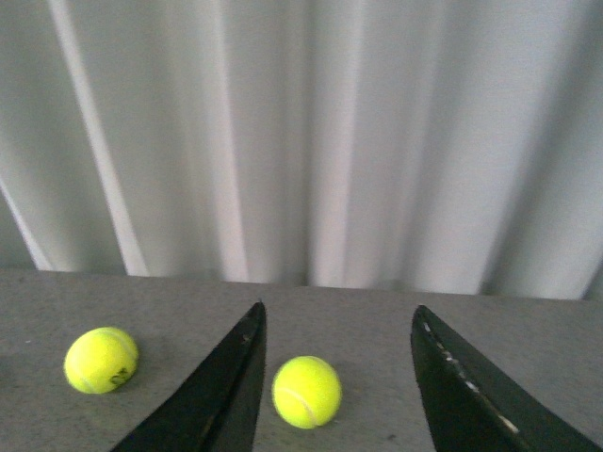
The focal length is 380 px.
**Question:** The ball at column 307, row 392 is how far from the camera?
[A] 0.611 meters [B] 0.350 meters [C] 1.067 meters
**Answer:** B

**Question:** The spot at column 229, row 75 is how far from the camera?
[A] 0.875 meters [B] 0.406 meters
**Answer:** B

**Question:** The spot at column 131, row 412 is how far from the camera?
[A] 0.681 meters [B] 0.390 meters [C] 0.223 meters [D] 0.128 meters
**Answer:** B

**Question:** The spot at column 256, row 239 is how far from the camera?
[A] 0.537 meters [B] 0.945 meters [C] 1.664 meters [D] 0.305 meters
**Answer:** A

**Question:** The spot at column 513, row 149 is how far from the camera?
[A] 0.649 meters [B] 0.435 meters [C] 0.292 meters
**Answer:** B

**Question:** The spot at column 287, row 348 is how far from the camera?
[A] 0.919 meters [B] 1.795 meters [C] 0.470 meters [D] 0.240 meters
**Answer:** C

